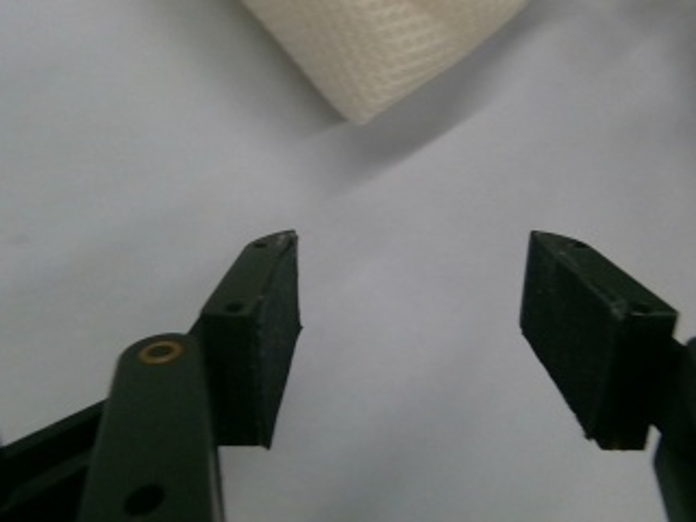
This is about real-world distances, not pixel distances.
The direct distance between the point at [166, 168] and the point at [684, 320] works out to 8.6 inches.
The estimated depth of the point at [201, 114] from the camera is 6.5 inches.
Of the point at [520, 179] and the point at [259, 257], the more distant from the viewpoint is the point at [520, 179].
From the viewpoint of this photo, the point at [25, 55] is 6.1 inches away.
